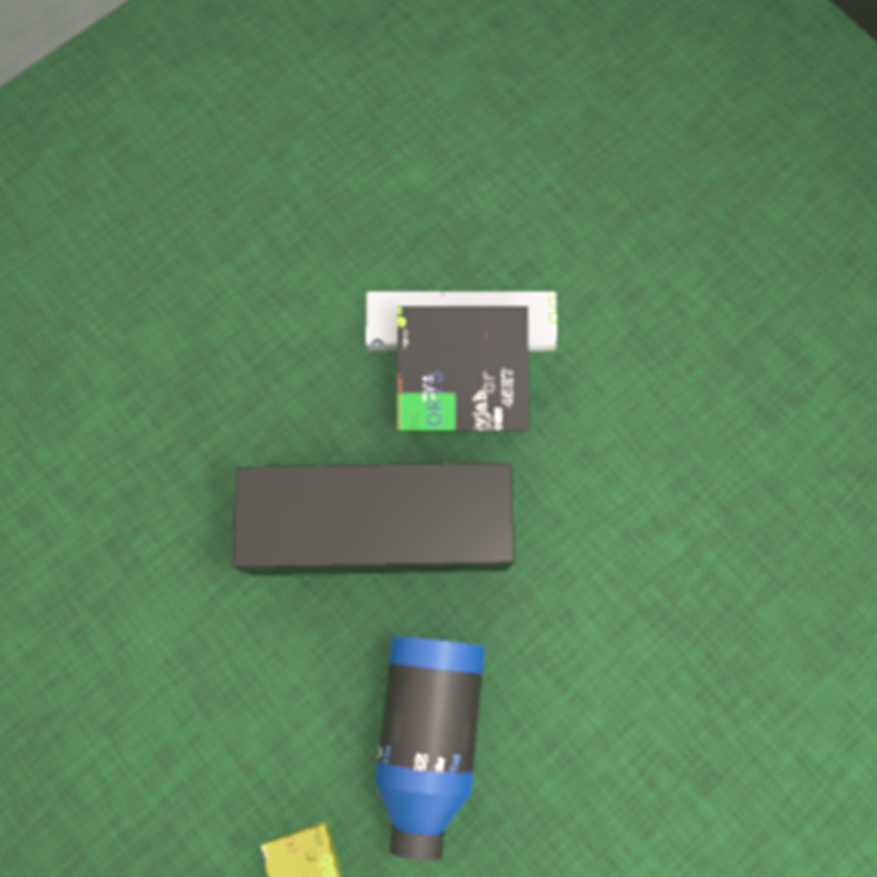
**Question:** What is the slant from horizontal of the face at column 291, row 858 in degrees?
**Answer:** 0

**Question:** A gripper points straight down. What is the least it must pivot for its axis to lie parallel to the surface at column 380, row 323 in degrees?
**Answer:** 90

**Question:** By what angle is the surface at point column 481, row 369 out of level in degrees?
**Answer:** 16

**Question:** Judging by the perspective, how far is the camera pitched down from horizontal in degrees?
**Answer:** 78

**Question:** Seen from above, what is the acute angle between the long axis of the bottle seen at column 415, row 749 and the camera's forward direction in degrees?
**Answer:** 6

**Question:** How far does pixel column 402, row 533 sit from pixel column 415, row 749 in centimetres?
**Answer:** 11.8

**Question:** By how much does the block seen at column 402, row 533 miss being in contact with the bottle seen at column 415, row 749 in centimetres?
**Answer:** 3.9

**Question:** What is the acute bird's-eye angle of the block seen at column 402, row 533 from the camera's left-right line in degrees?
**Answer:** 1

